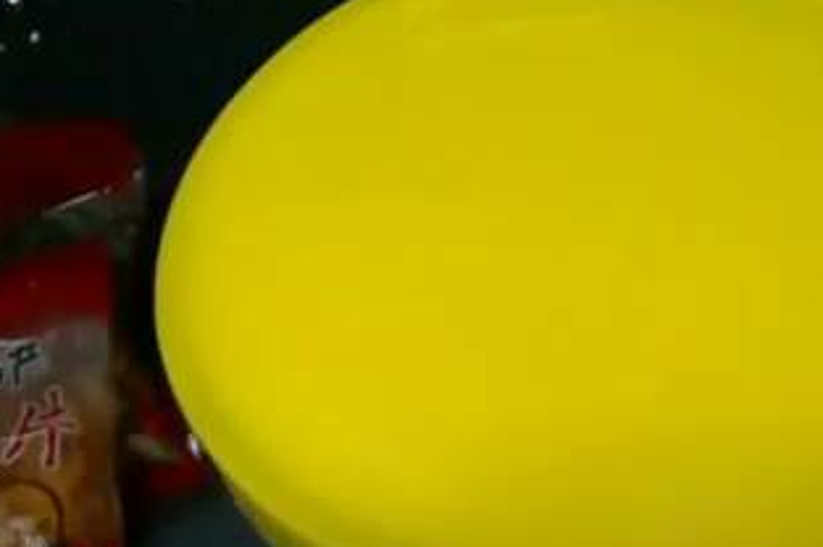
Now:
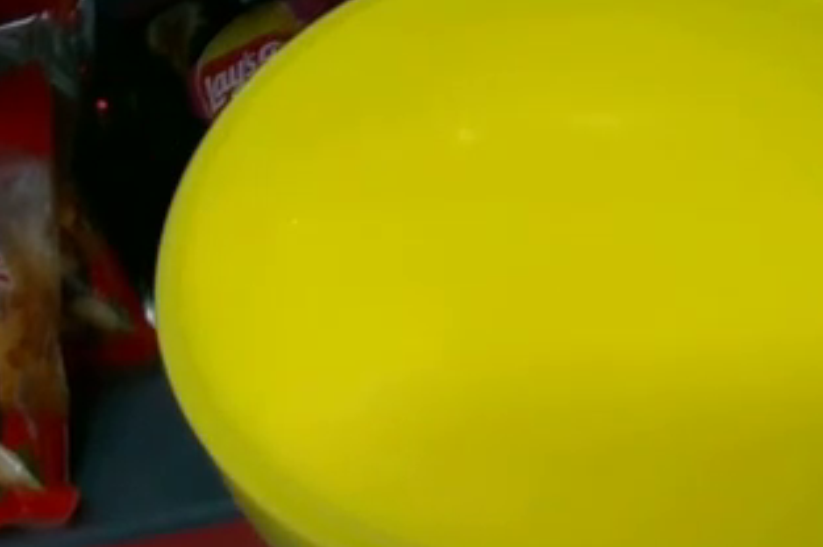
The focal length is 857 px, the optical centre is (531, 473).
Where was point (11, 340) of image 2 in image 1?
[74, 480]
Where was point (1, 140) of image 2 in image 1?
[65, 302]
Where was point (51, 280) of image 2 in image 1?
[109, 423]
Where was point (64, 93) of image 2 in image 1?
[121, 257]
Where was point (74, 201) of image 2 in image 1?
[127, 350]
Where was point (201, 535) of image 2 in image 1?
out of view
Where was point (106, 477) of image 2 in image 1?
out of view
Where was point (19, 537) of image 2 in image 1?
out of view
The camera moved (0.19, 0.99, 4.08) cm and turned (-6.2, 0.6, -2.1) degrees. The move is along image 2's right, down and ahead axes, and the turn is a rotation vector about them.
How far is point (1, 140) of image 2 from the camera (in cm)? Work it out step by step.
In image 1: (65, 302)
Lens distortion: too large to triangulate
Estimated depth: about 44.2 cm
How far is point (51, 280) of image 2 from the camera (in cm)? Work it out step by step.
In image 1: (109, 423)
Lens distortion: small
Corrected for the turn = (109, 423) rotated by (6.2, -0.6, 2.1) degrees = (96, 312)
Disparity in x = 96 - 51 = 45 px
Pixels from centre = 96 - 531 = -435 px
Depth = (focal length * move right - pixels from centre * move ahead) / disparity = (857 * 0.19 - (-435) * 4.08) / 45 = (162.83 - (-1774.8)) / 45 = 1937.63 / 45 = 43.1 cm
